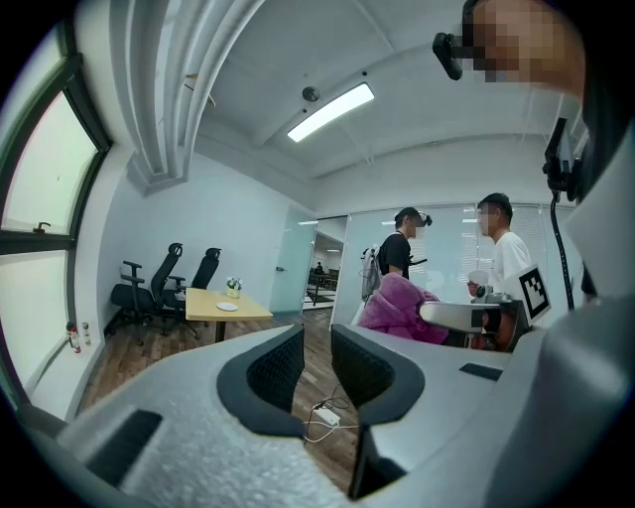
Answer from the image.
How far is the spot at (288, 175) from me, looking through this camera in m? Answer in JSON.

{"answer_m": 3.10}

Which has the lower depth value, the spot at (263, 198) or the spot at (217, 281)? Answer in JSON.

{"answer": "spot at (217, 281)"}

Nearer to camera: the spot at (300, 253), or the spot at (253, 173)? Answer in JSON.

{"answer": "spot at (253, 173)"}

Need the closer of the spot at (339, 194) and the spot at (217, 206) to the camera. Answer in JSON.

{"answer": "spot at (217, 206)"}

